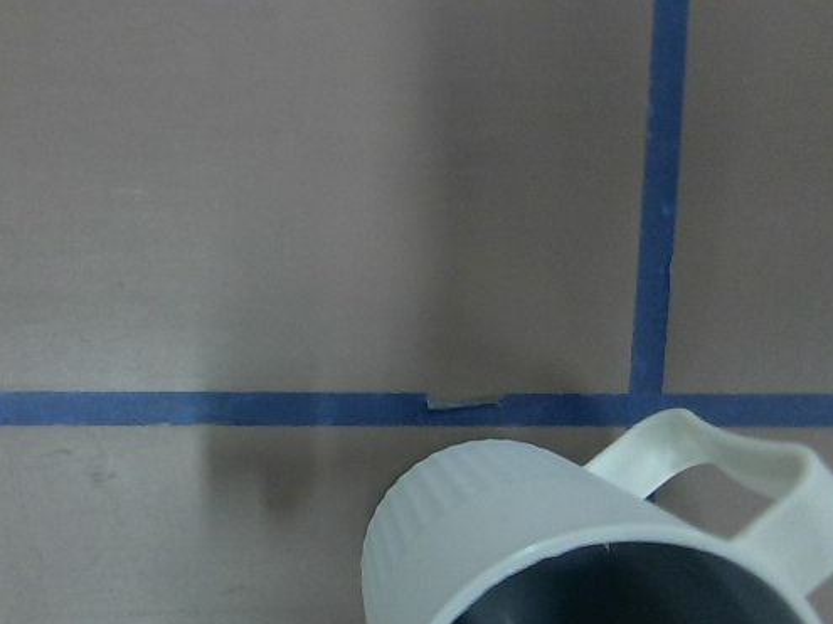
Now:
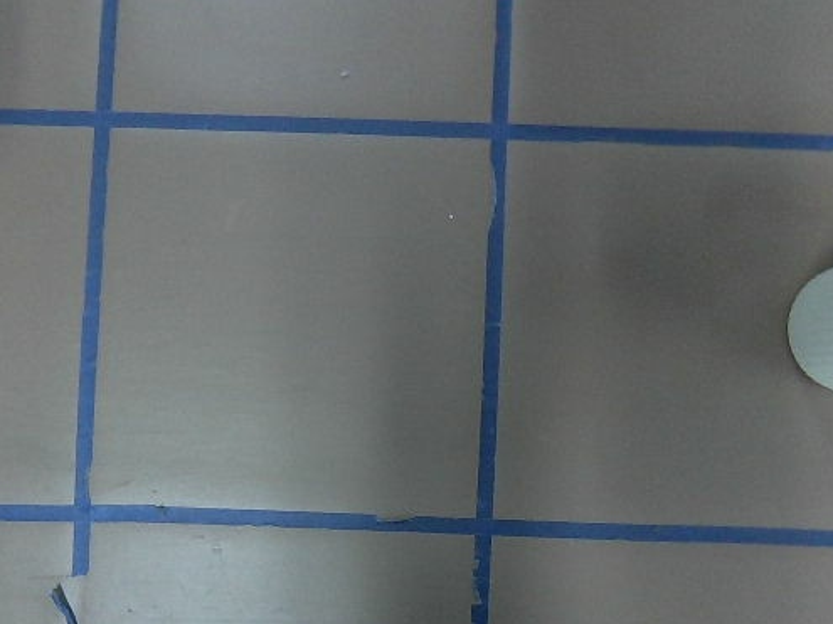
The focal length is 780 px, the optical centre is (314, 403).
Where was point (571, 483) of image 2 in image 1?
[826, 314]
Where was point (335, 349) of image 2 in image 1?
[334, 32]
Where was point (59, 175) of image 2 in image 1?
out of view
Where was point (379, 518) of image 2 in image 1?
[434, 400]
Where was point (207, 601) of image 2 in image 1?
[91, 577]
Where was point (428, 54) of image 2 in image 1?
out of view
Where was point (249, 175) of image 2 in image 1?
out of view
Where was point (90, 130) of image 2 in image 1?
out of view
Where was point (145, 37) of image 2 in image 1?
out of view
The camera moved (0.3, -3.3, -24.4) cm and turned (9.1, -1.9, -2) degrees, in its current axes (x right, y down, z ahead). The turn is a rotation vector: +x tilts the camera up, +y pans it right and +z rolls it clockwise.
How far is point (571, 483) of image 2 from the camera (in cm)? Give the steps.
Match in image 1: (826, 314)
Lens distortion: small
Corrected for the turn = (826, 314) rotated by (-9.1, 1.9, 2) degrees = (863, 456)
Parallax in x = 863 - 571 = 292 px
Pixels from centre = 863 - 314 = 549 px
Depth = (focal length * move right - pixels from centre * move ahead) / parallax = (780 * 0.3 - 549 * (-24.4)) / 292 = (234 - (-13395.6)) / 292 = 13629.6 / 292 = 46.7 cm
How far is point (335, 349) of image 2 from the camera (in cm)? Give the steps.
Match in image 1: (334, 32)
Lens distortion: small
Corrected for the turn = (334, 32) rotated by (-9.1, 1.9, 2) degrees = (368, 175)
Parallax in y = 175 - 349 = -174 px
Pixels from centre = 175 - 403 = -228 px
Depth = (focal length * move down - pixels from centre * move ahead) / parallax = (780 * (-3.3) - (-228) * (-24.4)) / (-174) = (-2574 - 5563.2) / (-174) = -8137.2 / (-174) = 46.8 cm
